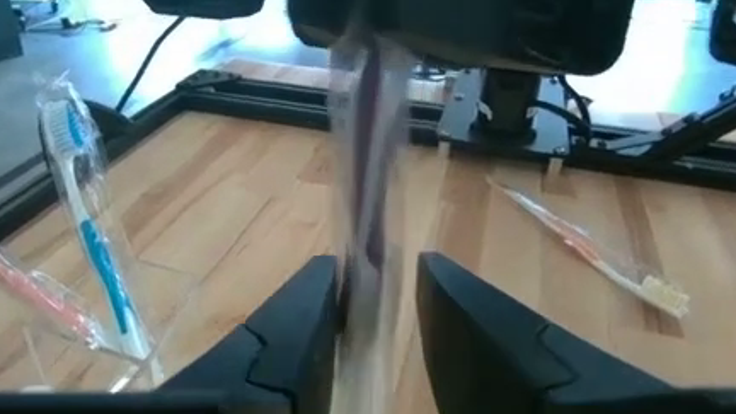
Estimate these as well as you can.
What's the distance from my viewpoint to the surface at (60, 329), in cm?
About 24.8 centimeters

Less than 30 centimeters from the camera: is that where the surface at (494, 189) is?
Nope

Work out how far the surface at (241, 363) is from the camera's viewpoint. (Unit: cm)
About 6.4 centimeters

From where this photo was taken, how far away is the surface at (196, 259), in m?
About 0.410 meters

